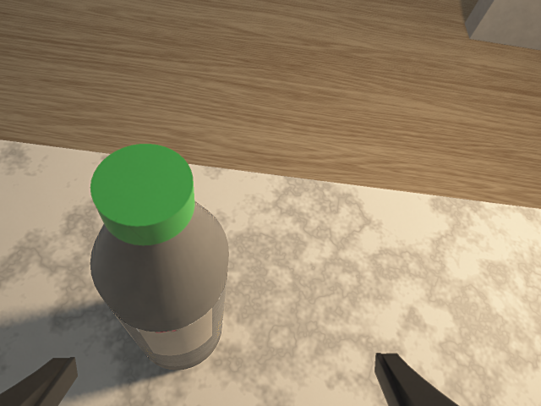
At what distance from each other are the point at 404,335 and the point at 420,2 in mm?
1989

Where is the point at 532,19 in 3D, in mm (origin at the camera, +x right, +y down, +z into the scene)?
(1103, -775, 1658)

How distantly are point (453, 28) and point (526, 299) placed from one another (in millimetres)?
1825

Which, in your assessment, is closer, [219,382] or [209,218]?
[209,218]

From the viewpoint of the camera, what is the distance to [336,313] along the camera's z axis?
0.286m

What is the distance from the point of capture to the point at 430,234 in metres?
0.331

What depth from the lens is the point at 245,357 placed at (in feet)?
0.860

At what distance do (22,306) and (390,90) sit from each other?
1.484 metres

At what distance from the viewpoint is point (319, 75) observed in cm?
150.4

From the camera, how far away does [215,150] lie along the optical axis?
1.256 m

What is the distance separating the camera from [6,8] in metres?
1.473

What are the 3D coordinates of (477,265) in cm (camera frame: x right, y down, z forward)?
(16.9, 5.1, 32.2)

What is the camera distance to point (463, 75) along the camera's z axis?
1.618 metres

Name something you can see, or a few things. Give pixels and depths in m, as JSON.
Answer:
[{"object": "bottle", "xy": [165, 267], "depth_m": 0.135}]

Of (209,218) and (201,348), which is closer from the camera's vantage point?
(209,218)

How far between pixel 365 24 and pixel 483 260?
64.46 inches

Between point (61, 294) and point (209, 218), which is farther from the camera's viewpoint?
point (61, 294)

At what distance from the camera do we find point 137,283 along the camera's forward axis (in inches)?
5.44
